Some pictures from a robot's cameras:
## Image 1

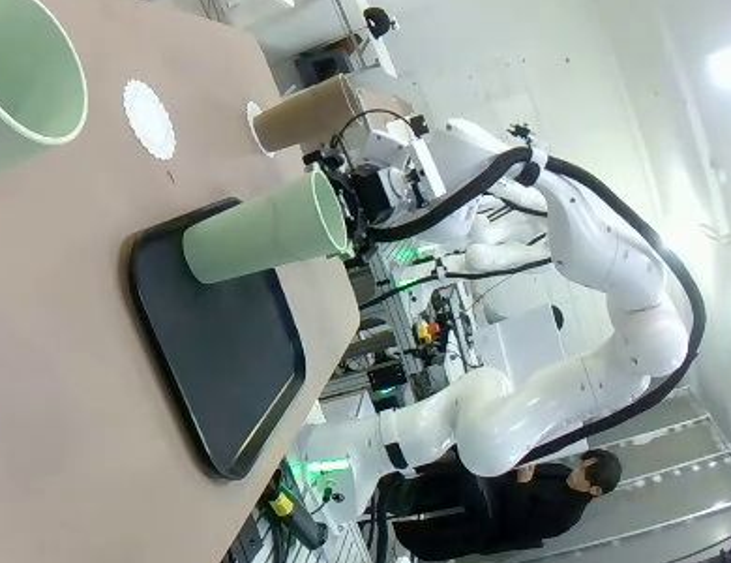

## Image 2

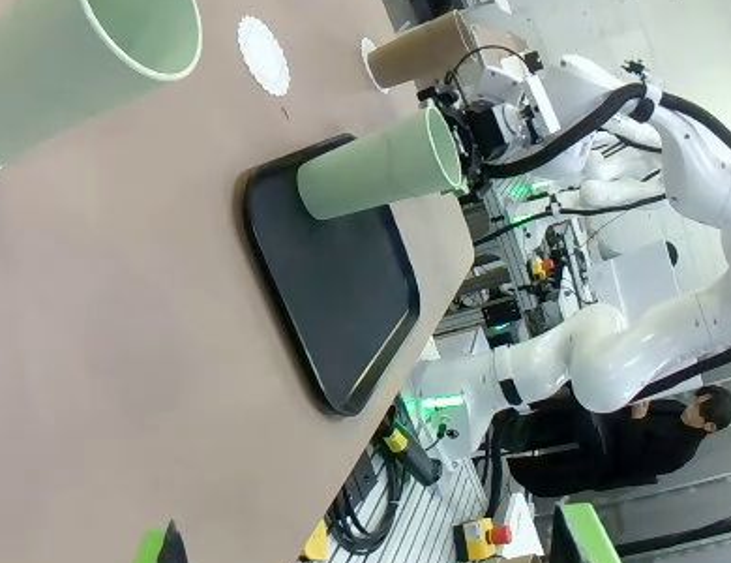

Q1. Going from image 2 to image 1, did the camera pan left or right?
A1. Right.

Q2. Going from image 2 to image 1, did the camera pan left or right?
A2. Right.

